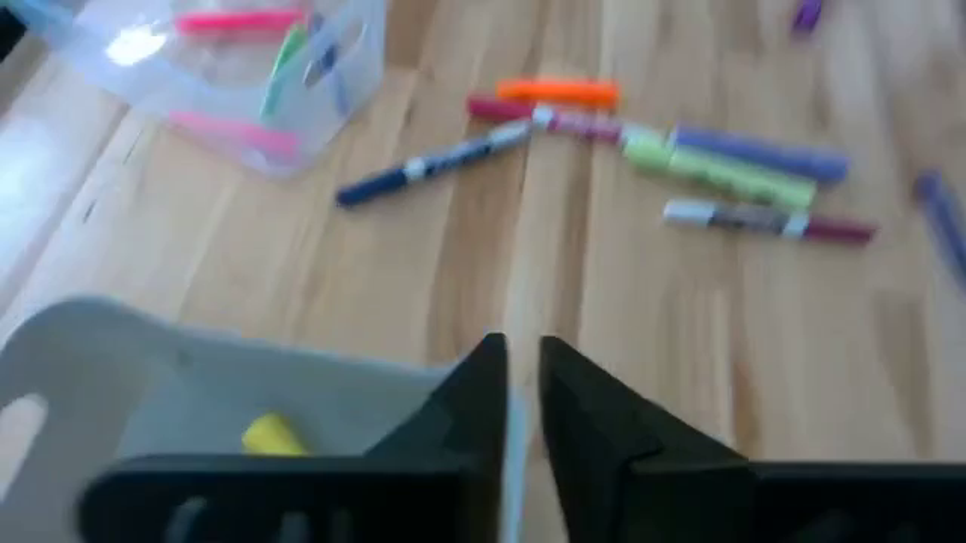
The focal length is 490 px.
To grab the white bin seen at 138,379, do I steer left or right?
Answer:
left
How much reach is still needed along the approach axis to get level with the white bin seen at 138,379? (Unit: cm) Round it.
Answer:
12 centimetres
